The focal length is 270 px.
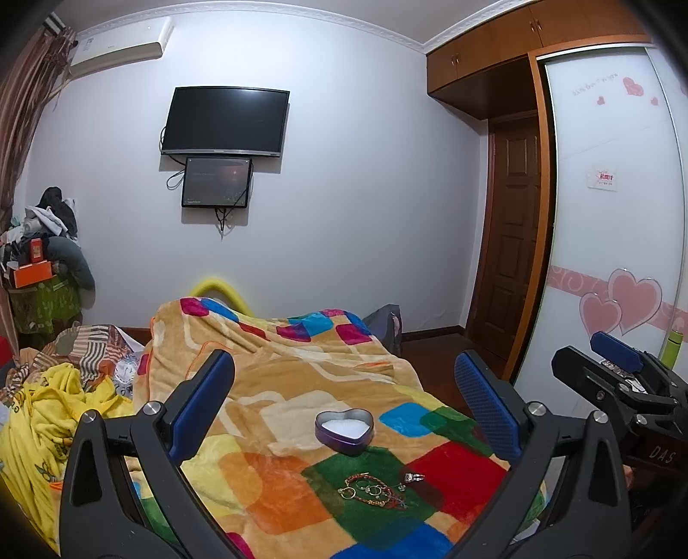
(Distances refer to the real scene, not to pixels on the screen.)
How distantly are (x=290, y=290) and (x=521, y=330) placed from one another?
136.4 centimetres

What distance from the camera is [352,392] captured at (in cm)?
53.5

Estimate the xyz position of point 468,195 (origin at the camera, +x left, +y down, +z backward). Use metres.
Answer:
(-1.068, -0.710, -2.025)

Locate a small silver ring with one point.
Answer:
[413,477]

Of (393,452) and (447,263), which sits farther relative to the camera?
(447,263)

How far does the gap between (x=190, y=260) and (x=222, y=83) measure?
1124 millimetres

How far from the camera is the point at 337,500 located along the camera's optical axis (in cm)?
25.5

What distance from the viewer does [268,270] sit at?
157.9 centimetres

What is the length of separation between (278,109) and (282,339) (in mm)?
1283

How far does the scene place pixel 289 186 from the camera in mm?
1506

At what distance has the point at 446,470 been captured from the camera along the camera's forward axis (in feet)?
0.999

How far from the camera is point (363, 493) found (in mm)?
271

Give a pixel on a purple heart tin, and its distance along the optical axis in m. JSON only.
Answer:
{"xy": [344, 431], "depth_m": 0.387}

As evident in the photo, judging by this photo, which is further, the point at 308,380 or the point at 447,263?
the point at 447,263

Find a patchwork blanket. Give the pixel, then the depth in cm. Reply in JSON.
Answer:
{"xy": [275, 387], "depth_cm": 49.8}

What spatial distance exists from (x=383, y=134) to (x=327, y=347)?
1.472 metres

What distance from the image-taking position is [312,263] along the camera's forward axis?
1672mm

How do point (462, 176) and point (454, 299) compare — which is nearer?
point (462, 176)

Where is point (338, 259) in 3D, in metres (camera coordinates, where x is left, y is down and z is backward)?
(0.040, -0.115, -1.730)

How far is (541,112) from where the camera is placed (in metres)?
0.841
